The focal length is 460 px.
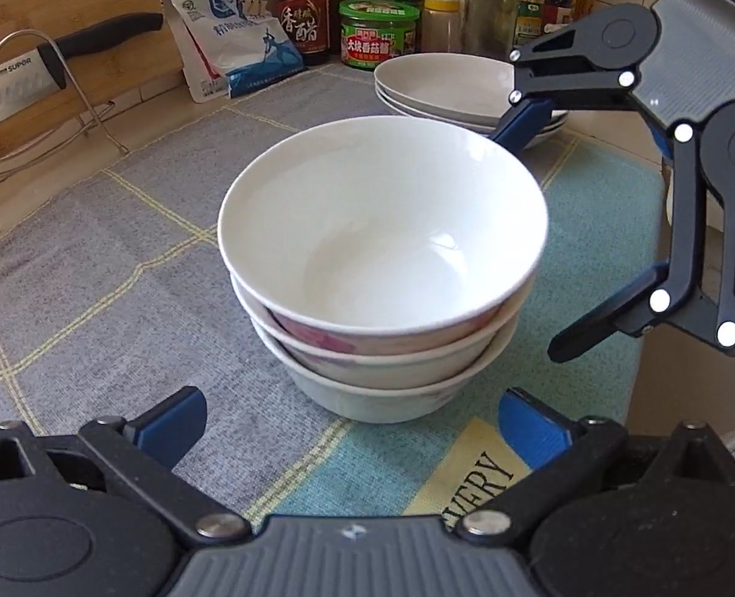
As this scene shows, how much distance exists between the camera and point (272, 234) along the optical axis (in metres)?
0.17

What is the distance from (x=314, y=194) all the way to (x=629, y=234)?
0.24 m

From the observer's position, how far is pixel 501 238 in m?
0.17

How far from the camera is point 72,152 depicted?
37.8 cm

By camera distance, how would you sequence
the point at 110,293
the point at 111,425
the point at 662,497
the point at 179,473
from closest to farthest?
1. the point at 662,497
2. the point at 111,425
3. the point at 179,473
4. the point at 110,293

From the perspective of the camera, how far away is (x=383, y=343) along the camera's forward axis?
119 millimetres

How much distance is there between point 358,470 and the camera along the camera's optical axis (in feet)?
0.57

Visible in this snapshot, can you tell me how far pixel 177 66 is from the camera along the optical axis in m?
0.39

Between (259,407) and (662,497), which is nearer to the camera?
(662,497)

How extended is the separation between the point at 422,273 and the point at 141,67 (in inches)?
14.39

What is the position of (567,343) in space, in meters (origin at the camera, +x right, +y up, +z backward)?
(0.073, -0.017, -0.155)

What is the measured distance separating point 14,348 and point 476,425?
25.4 cm

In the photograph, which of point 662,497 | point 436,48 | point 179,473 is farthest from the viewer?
point 436,48

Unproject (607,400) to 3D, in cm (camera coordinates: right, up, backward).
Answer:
(11.7, -5.0, -19.7)

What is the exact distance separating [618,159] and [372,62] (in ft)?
1.03

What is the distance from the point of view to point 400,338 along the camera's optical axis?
11.7 cm

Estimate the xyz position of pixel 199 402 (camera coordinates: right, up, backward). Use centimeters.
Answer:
(-5.1, -3.2, -13.0)

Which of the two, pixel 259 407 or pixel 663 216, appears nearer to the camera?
pixel 259 407

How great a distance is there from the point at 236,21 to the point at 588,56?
0.43m

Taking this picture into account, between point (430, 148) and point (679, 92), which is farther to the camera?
point (430, 148)

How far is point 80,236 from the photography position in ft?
0.91

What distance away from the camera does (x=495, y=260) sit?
0.552 feet

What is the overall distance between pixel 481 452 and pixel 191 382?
0.440 ft
